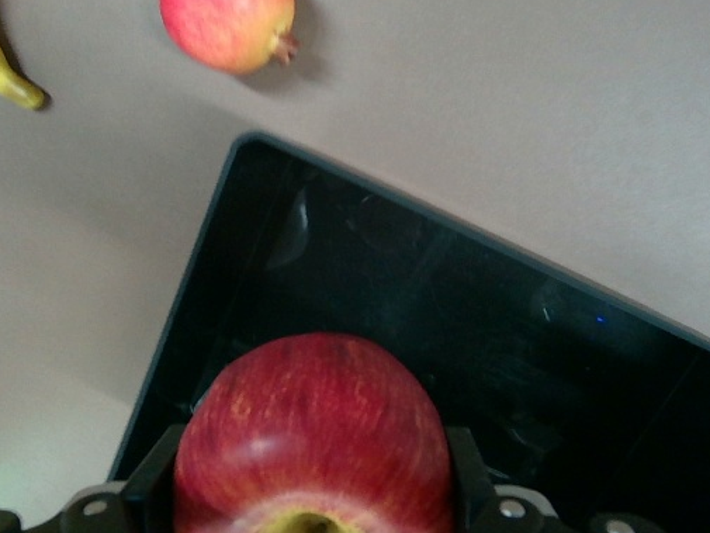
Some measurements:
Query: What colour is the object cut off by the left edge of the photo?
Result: Yellow
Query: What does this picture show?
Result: A gripper holds an apple over a dark tray-like object on a plain pale surface, with another fruit and the tip of something yellow near the top left.
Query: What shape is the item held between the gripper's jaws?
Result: Roughly round
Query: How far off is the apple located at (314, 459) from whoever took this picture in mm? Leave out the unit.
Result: 120
